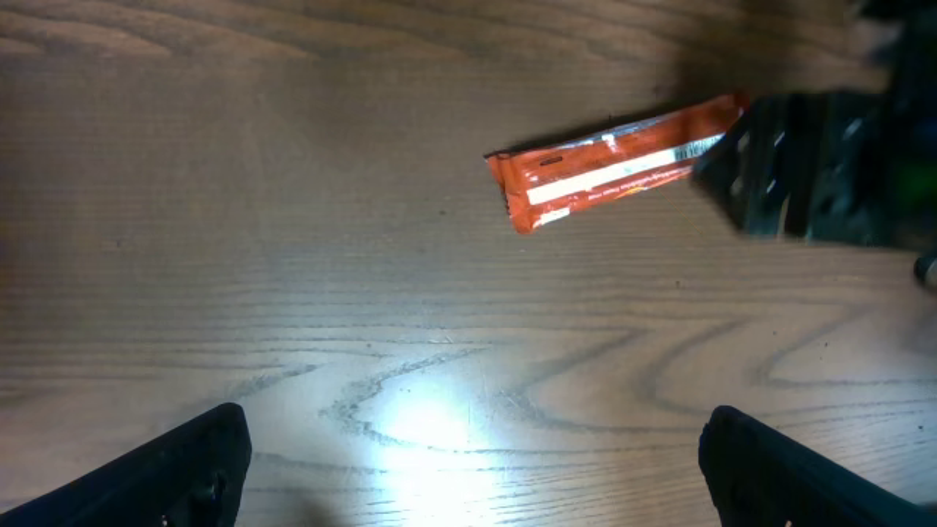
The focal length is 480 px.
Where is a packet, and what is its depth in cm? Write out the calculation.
Position in the image: (561, 177)
Opposite edges: (615, 127), (632, 192)
Span in the image = sqrt((632 - 615)**2 + (192 - 127)**2) = 67 px
Physical span ~ 4.4 cm
Depth = focal length * physical span / span in the image = 480 * 4.4 / 67 = 31.5 cm
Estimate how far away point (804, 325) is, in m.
0.364
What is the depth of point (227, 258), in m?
0.271
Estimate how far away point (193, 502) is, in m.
0.082
